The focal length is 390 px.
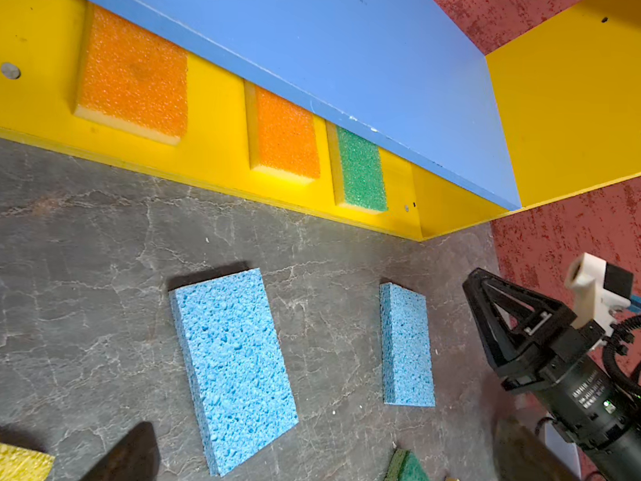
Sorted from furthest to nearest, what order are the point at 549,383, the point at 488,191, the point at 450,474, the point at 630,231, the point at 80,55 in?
the point at 630,231 > the point at 450,474 > the point at 488,191 > the point at 549,383 > the point at 80,55

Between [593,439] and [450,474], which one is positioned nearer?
[593,439]

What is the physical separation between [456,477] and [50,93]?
21.22 inches

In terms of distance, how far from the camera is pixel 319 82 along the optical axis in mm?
228

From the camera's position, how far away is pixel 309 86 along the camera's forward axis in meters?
0.221

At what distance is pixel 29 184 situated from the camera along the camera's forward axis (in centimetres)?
23.9

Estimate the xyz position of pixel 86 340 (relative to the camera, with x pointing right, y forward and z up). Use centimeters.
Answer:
(-14.1, 24.3, -5.6)

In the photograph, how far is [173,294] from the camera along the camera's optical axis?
0.903 ft

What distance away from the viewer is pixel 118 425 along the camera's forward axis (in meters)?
0.245

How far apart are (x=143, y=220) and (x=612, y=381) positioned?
1.266ft

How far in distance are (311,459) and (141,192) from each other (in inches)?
9.58

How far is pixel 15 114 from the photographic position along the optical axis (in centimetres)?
23.1

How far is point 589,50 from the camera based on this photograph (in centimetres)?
41.5

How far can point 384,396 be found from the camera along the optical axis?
421 millimetres

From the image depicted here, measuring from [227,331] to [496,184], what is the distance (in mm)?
302

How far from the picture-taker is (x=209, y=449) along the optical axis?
0.273m

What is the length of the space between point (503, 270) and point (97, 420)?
2.471 ft

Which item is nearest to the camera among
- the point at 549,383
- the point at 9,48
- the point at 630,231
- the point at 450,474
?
the point at 9,48

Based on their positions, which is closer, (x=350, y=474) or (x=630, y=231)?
(x=350, y=474)

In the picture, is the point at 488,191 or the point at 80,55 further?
the point at 488,191

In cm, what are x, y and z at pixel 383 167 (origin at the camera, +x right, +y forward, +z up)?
(8.3, 51.0, 9.1)

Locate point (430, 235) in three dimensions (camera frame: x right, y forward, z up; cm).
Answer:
(15.1, 53.4, 0.7)

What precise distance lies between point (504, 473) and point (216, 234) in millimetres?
269
